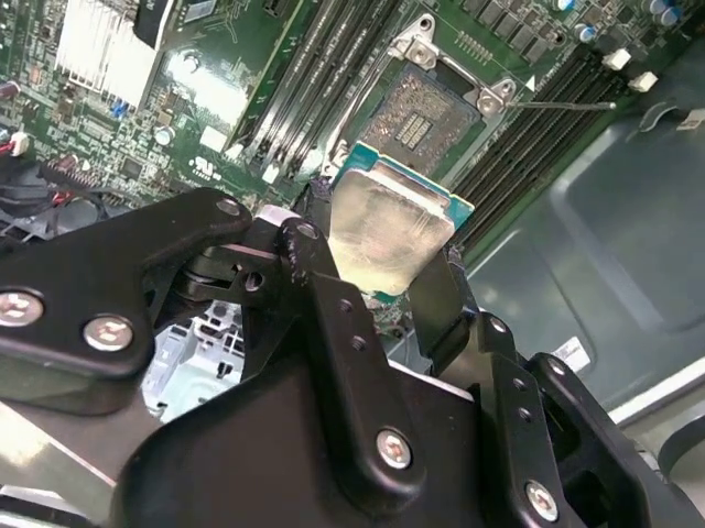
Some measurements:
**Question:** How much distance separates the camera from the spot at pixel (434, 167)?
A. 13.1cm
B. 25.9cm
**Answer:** B. 25.9cm

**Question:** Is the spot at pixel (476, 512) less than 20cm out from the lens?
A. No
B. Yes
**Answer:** B. Yes

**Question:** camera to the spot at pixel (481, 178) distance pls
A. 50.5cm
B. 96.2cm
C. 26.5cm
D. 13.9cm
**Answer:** C. 26.5cm

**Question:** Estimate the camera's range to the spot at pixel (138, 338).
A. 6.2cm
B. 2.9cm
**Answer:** A. 6.2cm

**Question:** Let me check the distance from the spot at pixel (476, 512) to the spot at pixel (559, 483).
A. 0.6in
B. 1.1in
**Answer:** A. 0.6in

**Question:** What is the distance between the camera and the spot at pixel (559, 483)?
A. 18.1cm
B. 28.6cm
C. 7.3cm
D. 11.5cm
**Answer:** C. 7.3cm

